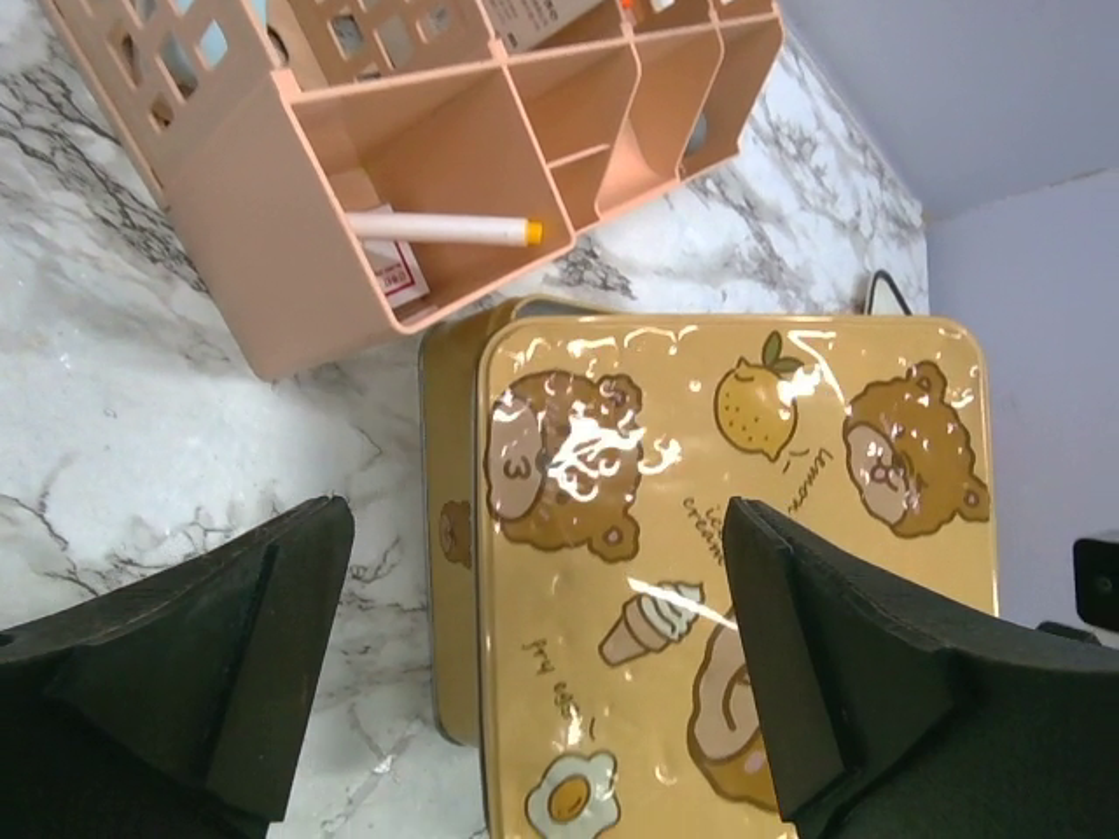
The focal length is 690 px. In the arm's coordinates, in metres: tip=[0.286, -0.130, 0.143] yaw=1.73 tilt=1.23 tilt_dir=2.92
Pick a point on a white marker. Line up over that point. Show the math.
White marker: pixel (371, 226)
Going straight down, the gripper lands at: (276, 533)
Offset right in the image: about 0.003 m
Offset up in the image: about 0.099 m
Image right, in the arm's axes = (cos(yaw), sin(yaw)) = (cos(1.73), sin(1.73)) = (-0.159, 0.987)
Image up, in the arm's axes = (-sin(yaw), cos(yaw)) = (-0.987, -0.159)
Move = offset right * image right + offset up * image up = 0.003 * (-0.159, 0.987) + 0.099 * (-0.987, -0.159) = (-0.098, -0.013) m
Target = tip + move = (0.286, -0.130) + (-0.098, -0.013) = (0.188, -0.143) m
Distance to move = sqrt((-0.098)^2 + (-0.013)^2) = 0.099 m
Lined up before the move (within 0.02 m)? 0.099 >= 0.02, so no
